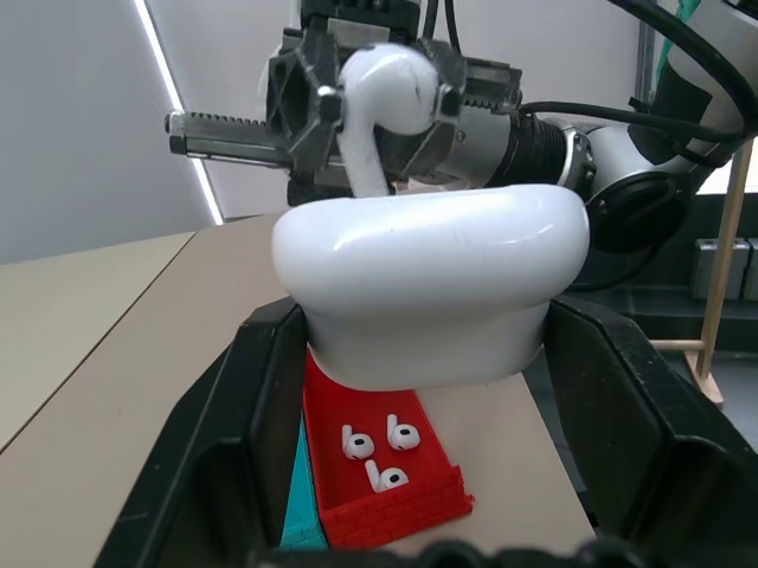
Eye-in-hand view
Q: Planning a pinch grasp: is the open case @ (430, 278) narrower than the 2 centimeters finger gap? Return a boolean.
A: false
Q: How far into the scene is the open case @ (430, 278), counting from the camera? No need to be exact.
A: roughly 8 centimeters
